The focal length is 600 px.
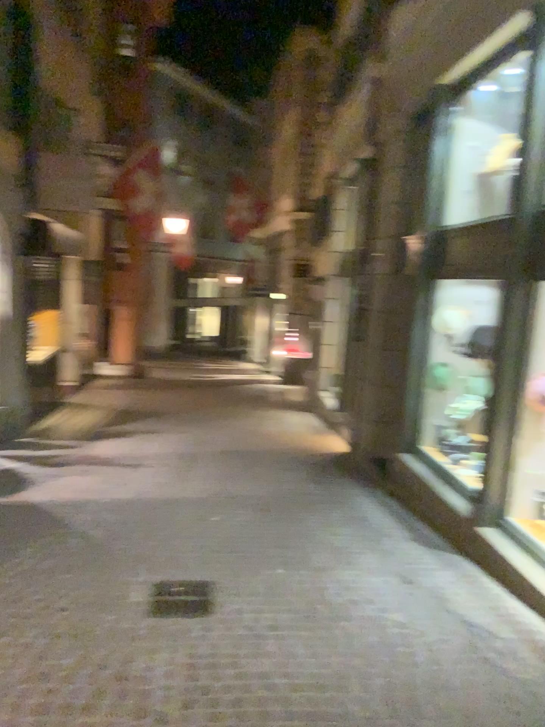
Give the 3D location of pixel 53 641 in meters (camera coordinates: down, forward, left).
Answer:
(1.47, 3.10, 1.12)

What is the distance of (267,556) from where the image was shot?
4441mm

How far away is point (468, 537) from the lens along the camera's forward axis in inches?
180

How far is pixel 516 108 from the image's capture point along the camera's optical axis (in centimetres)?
439

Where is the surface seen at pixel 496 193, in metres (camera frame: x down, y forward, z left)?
(-1.22, 4.53, -1.69)

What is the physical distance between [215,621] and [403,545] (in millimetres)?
1930

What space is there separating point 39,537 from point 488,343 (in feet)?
12.2

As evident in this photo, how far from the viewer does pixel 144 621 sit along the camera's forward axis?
3.39 meters

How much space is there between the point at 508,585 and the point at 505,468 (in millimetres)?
935

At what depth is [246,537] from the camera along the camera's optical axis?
480 centimetres

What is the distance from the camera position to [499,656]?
125 inches

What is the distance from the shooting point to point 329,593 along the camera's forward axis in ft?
12.7

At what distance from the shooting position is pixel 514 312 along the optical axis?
438 cm

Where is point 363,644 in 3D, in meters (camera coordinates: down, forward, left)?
(1.55, 3.24, -0.49)

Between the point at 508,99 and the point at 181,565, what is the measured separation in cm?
419

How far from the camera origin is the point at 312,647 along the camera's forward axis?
10.5 feet
